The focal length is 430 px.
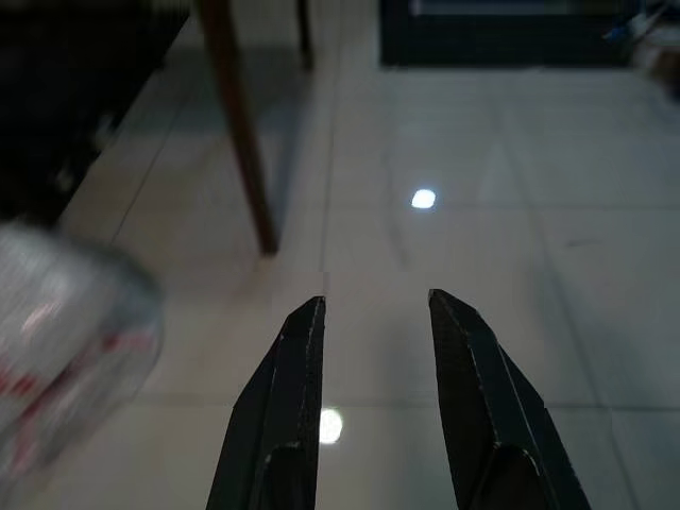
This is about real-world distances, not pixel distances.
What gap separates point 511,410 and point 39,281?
2.899 ft

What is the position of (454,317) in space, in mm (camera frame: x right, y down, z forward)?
(23, 13, 94)

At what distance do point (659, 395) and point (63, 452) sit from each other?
46.46 inches

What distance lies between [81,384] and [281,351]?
35.81 inches

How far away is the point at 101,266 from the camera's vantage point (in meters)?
0.853

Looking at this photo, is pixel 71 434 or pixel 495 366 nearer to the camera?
pixel 495 366

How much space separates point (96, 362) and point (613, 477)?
100.1cm

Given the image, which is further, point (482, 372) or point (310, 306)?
point (310, 306)

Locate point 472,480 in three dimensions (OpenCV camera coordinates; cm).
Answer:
(2.2, 3.8, 7.5)

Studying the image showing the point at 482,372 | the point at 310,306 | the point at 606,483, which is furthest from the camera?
the point at 606,483

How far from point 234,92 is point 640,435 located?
0.988 metres

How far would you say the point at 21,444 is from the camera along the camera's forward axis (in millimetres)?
767

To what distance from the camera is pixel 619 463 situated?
2.716 feet

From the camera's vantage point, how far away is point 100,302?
2.687 feet

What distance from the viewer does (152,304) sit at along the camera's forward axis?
3.285ft

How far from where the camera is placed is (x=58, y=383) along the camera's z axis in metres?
0.801

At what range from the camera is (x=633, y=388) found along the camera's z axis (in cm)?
90.1

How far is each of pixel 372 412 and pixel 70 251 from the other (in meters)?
0.655

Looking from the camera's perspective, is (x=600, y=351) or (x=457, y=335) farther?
(x=600, y=351)

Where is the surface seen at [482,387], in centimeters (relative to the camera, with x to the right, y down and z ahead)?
(2.4, 2.2, 7.5)

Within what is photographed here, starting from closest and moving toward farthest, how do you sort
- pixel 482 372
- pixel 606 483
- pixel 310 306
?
pixel 482 372 → pixel 310 306 → pixel 606 483

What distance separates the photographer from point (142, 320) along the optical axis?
0.948 metres

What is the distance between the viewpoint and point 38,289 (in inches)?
29.57
